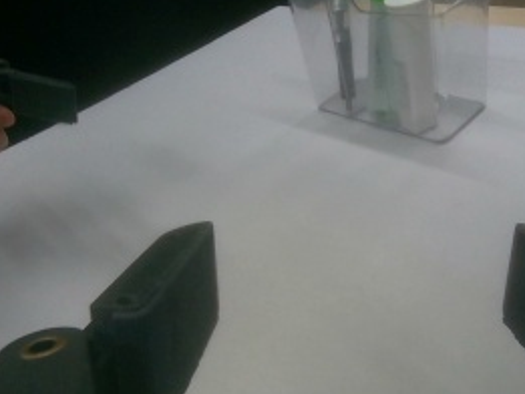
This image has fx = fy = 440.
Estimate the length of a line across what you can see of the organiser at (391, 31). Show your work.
Actual size ≈ 13.3 cm
Edge pixels: (304, 60), (485, 60)
Size in pixels = 485 - 304 = 181 px
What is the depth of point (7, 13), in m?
0.55
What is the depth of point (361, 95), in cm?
32.3
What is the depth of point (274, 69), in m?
0.46
